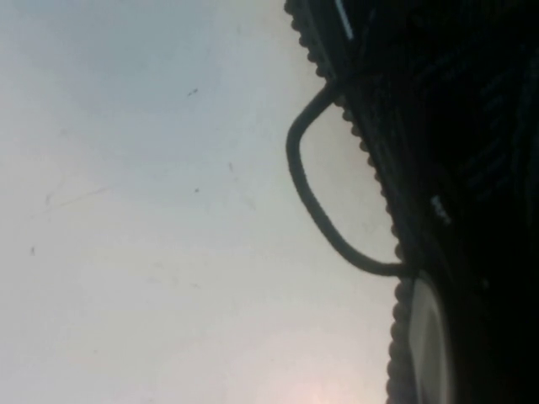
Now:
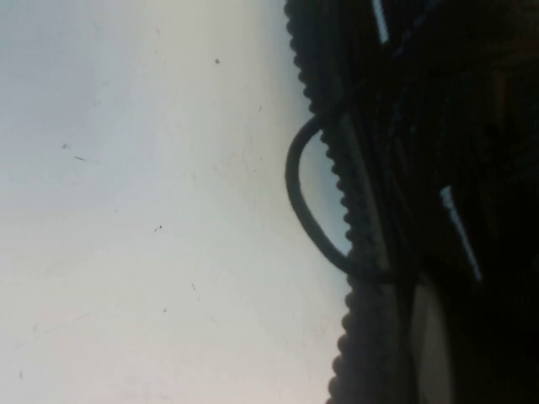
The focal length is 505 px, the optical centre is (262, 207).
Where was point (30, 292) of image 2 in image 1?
[39, 157]
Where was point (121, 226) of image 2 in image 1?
[145, 86]
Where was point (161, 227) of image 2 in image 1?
[192, 91]
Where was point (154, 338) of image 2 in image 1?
[182, 220]
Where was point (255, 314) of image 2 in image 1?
[298, 201]
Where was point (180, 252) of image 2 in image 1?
[214, 123]
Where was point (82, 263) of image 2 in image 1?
[99, 127]
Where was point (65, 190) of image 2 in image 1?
[76, 35]
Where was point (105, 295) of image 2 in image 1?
[126, 168]
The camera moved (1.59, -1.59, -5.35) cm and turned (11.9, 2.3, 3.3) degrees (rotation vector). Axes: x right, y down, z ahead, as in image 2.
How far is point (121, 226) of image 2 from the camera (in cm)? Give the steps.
Same point in image 1: (145, 86)
Lens distortion: small
Corrected for the turn = (145, 86) rotated by (-11.9, -2.3, -3.3) degrees = (123, 200)
Disparity in y = 200 - 226 = -26 px
Pixels from centre = 200 - 207 = -7 px
Depth = (focal length * move down - pixels from centre * move ahead) / disparity = (505 * (-1.59) - (-7) * (-5.35)) / (-26) = (-802.95 - 37.45) / (-26) = -840.4 / (-26) = 32.3 cm
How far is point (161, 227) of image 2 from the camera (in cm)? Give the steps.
Same point in image 1: (192, 91)
Lens distortion: small
Corrected for the turn = (192, 91) rotated by (-11.9, -2.3, -3.3) degrees = (170, 202)
Disparity in y = 202 - 227 = -25 px
Pixels from centre = 202 - 207 = -5 px
Depth = (focal length * move down - pixels from centre * move ahead) / disparity = (505 * (-1.59) - (-5) * (-5.35)) / (-25) = (-802.95 - 26.75) / (-25) = -829.7 / (-25) = 33.2 cm
